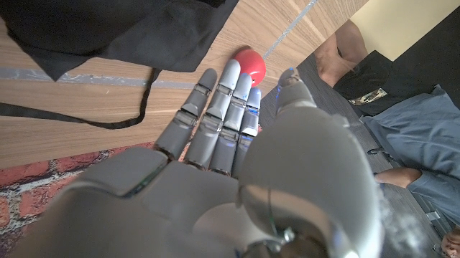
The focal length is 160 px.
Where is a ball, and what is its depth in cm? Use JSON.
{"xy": [251, 63], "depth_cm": 34.3}
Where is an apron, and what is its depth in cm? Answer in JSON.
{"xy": [123, 29], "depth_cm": 20.7}
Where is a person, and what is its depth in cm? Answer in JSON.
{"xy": [402, 107], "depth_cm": 72.6}
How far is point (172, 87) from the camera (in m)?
0.36
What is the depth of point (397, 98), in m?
0.72
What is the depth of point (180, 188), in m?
0.06
